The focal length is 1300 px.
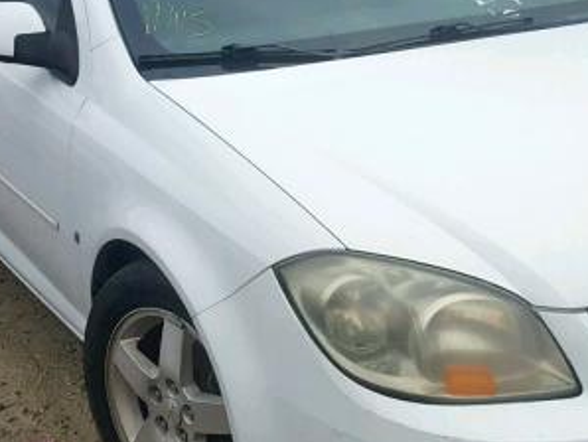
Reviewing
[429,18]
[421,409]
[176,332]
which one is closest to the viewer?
[421,409]

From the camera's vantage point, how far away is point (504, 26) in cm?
352

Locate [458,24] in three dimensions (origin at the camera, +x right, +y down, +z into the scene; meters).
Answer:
(0.44, -0.53, 3.48)

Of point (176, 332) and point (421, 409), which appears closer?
point (421, 409)

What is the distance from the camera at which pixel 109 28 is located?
3.24 meters

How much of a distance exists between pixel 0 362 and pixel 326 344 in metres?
2.02

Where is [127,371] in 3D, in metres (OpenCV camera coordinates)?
(-0.39, 0.35, 3.07)

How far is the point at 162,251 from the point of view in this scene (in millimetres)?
2790

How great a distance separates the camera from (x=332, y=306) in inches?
95.0

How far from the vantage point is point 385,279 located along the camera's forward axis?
2.40 metres

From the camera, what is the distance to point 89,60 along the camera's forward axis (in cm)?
325

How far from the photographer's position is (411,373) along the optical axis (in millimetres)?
2359

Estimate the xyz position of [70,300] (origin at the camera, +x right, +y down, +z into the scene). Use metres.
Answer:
(-0.59, 0.21, 3.48)

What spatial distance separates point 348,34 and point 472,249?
1.09 metres

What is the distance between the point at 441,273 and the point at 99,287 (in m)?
1.13

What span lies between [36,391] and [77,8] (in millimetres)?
1223

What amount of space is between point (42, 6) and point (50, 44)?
293 mm

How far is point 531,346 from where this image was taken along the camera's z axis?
92.3 inches

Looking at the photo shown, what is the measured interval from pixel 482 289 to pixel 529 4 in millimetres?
1540

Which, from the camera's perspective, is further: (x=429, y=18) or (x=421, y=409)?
(x=429, y=18)

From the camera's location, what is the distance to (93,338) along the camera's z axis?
10.2ft

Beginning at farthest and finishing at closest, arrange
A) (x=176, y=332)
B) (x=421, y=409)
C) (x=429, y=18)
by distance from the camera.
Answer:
(x=429, y=18) > (x=176, y=332) > (x=421, y=409)

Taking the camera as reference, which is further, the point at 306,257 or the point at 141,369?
the point at 141,369
